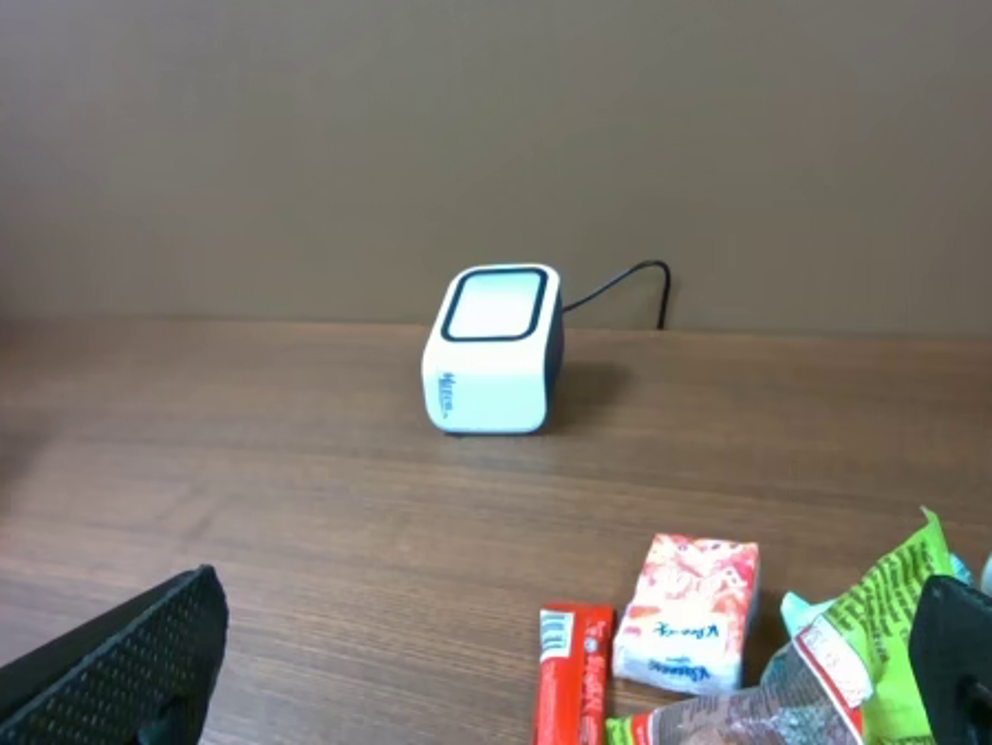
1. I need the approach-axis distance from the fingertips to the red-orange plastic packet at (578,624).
172 mm.
